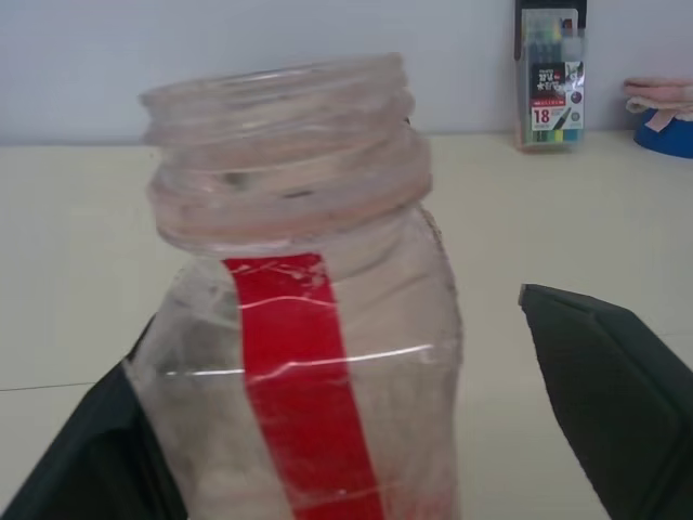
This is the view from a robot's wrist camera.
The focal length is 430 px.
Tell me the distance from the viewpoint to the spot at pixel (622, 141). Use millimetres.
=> 577 millimetres
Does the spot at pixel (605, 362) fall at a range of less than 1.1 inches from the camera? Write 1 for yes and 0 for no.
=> 0
